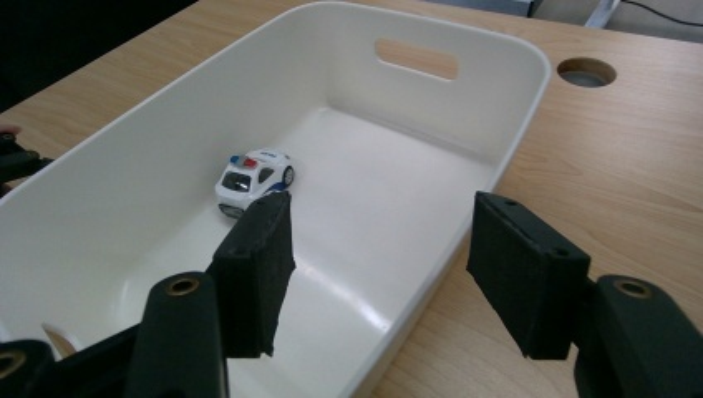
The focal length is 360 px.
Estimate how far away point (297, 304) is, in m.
0.226
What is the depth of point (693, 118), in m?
0.283
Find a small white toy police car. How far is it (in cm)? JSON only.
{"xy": [259, 173], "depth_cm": 25.5}
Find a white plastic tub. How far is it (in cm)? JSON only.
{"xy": [398, 136], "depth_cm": 30.6}
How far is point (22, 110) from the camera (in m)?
0.413
